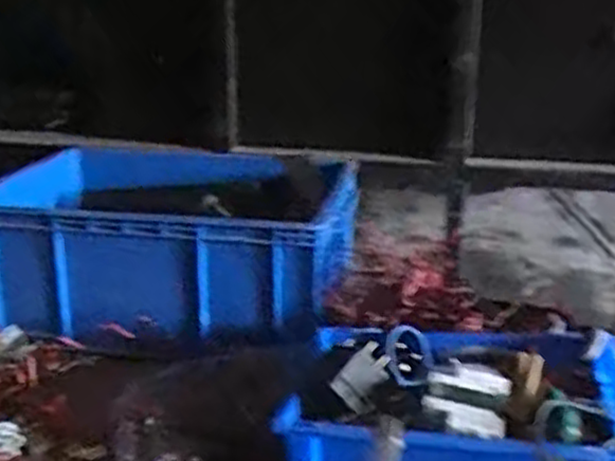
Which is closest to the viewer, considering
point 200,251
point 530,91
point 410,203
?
point 200,251

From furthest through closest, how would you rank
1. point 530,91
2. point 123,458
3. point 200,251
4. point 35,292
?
point 530,91
point 35,292
point 200,251
point 123,458

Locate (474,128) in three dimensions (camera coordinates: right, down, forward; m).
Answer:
(0.254, -0.156, 1.202)

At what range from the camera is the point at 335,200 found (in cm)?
99.8

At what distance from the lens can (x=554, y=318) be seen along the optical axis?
3.203 ft

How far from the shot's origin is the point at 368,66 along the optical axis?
51.19 inches

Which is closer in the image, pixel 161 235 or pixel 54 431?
pixel 54 431

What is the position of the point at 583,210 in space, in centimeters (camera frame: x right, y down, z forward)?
(51.1, -3.6, 146.7)

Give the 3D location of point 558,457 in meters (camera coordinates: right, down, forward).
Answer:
(0.198, 0.179, 0.625)

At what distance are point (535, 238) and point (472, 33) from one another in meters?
0.456

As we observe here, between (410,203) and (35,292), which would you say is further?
(410,203)

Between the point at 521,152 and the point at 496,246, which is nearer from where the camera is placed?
the point at 521,152

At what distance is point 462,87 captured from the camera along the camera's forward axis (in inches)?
50.51

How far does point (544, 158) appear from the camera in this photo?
48.43 inches

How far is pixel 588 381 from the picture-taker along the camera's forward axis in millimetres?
788

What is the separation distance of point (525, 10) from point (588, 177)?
0.282 meters

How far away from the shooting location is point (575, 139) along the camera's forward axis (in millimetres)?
1219

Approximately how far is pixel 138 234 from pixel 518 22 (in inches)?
25.06

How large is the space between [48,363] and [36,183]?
309 mm

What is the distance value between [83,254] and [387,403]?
45.4 centimetres

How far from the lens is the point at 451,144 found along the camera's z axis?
134.6 centimetres

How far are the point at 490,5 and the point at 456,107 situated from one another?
0.655 ft

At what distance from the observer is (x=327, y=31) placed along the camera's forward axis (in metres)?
1.261
